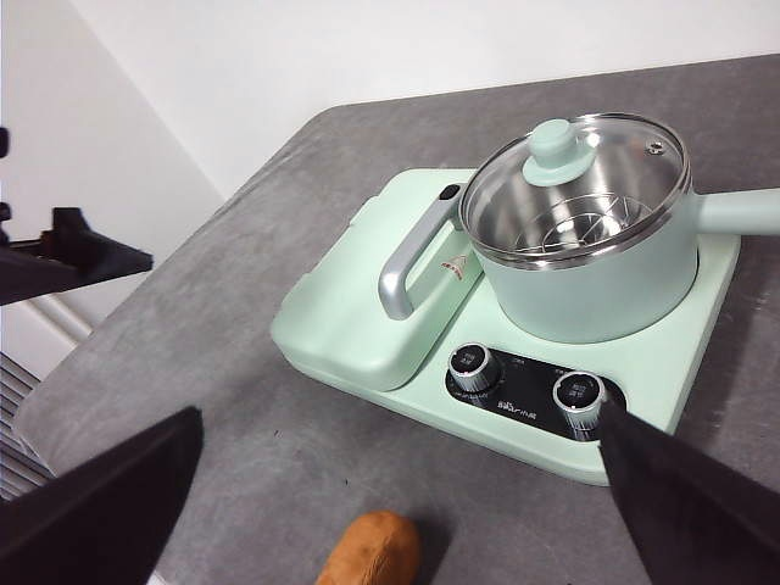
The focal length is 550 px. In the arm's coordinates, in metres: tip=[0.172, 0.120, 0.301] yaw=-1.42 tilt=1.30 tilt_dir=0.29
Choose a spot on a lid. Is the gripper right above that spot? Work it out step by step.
Lid: at (575, 191)
Spot straight below the gripper: below the picture
Gap right in the picture ≈ 0.073 m
Gap up in the picture ≈ 0.282 m
Picture right, in the arm's axes = (cos(yaw), sin(yaw)) = (cos(-1.42), sin(-1.42)) = (0.150, -0.989)
Picture up, in the arm's axes = (-sin(yaw), cos(yaw)) = (0.989, 0.150)
Move = gap right · picture right + gap up · picture up = 0.073 · (0.150, -0.989) + 0.282 · (0.989, 0.150) = (0.290, -0.030) m
Target = tip + move = (0.172, 0.120) + (0.290, -0.030) = (0.462, 0.090) m
Length of the move = √(0.290² + (-0.030)²) = 0.292 m
Lined up (within 0.02 m)? 0.292 ≥ 0.02, so no
